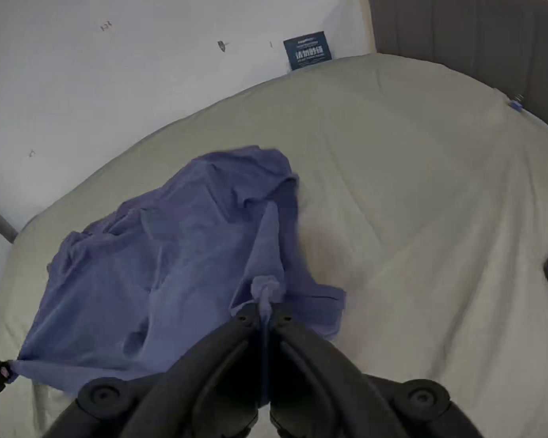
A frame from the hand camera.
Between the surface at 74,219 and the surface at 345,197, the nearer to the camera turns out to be the surface at 345,197.
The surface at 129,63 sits 55 cm from the camera.
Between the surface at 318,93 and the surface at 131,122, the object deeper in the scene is the surface at 131,122.
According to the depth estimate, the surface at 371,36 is 63 cm from the camera.
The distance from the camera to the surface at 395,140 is 32 cm.
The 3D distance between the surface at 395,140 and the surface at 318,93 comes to 28 cm.
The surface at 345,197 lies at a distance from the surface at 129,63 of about 83 cm.
